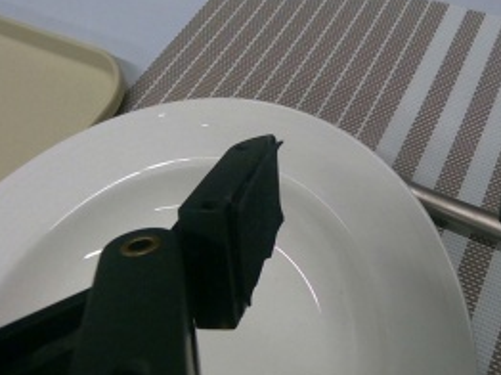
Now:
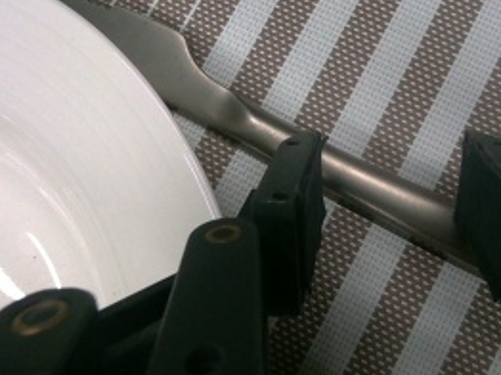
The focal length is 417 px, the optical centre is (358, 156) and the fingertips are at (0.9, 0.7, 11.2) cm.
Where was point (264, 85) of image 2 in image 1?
[411, 171]
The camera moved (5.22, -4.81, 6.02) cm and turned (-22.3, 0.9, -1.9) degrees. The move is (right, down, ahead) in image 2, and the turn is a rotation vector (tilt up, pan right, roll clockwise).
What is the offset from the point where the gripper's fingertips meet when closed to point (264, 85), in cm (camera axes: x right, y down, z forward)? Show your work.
In image 1: (411, 171)
Lens distortion: small
Corrected for the turn = (411, 171) rotated by (22.3, -0.9, 1.9) degrees = (410, 4)
Shift in x = 410 - 264 = 146 px
Pixels from centre = 410 - 358 = 52 px
Depth = (focal length × move right - pixels from centre × move ahead) / shift = (417 × 5.22 - 52 × 6.02) / 146 = (2176.74 - 313.04) / 146 = 1863.7 / 146 = 12.8 cm
Right of the camera = (x - centre x) × depth / focal length = (264 - 358) × 12.8 / 417 = -2.9 cm
Down from the camera = (y - centre y) × depth / focal length = (85 - 156) × 12.8 / 417 = -2.2 cm
From the fingertips = (right, down, depth) - fingertips = (-2.9, -2.2, 12.8) - (0.9, 0.7, 11.2) = (-3.8, -2.9, 1.6) cm
Between the fingers? no
